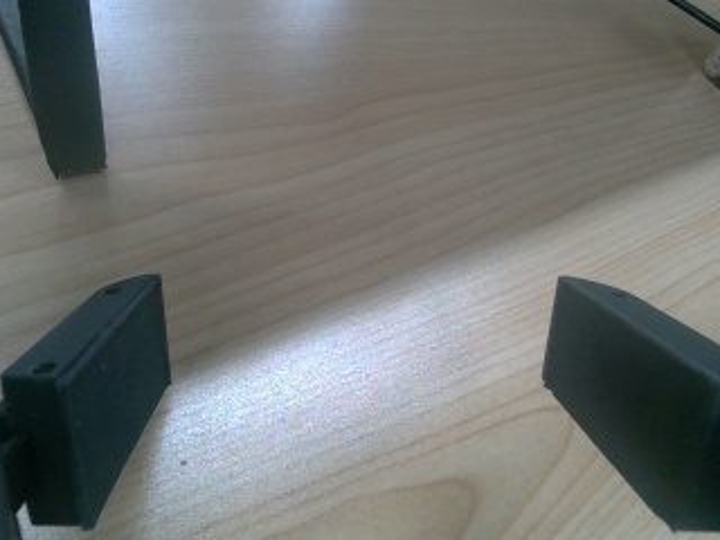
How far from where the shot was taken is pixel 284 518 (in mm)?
97

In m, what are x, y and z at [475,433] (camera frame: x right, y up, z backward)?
(0.028, -0.040, -0.123)

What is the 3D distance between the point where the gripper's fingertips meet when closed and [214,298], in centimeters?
3.6

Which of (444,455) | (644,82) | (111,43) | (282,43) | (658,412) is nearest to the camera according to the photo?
(658,412)

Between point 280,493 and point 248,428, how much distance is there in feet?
0.049

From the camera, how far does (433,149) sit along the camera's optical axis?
188mm

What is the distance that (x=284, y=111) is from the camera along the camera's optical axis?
0.174 metres

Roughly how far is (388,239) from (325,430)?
0.064 m

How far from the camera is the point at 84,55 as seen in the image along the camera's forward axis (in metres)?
0.101

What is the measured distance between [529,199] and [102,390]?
0.537 feet

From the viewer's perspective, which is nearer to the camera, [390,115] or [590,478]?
[590,478]

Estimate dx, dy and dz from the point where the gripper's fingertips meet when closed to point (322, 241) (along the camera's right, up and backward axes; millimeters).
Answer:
(-10, 16, -30)

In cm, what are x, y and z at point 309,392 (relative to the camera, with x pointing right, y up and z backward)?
(-1.2, -2.9, -11.5)

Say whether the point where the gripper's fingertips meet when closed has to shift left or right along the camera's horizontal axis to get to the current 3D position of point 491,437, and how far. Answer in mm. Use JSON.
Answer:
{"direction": "right", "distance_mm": 33}

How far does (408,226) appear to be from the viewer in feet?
0.521

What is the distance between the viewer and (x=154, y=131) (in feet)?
0.486

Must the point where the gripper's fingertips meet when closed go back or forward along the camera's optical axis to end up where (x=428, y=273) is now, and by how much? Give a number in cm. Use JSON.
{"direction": "forward", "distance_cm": 3.6}

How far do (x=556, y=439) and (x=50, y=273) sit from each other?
13.3cm

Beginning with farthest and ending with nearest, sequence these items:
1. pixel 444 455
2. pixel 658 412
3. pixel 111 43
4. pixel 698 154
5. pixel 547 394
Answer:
pixel 698 154 > pixel 111 43 > pixel 547 394 > pixel 444 455 > pixel 658 412

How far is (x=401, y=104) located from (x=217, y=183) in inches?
3.58

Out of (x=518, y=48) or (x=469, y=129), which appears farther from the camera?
(x=518, y=48)

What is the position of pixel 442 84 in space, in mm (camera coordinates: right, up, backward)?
(36, 82, -219)

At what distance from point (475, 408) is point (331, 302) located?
46 millimetres

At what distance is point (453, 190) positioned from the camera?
0.177 metres

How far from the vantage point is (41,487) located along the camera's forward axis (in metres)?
0.057

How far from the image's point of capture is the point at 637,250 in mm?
189
